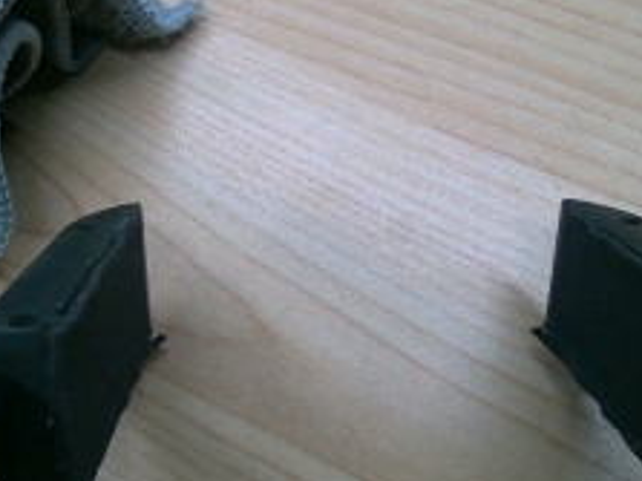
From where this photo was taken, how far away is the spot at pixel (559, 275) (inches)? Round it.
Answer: 4 in
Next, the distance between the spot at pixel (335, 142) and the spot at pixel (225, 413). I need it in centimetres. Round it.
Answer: 6 cm
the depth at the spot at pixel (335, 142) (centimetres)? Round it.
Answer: 13 cm
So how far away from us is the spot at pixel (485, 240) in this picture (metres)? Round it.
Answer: 0.12 m
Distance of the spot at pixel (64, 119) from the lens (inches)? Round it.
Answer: 5 in
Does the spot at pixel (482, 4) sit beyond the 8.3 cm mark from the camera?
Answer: yes
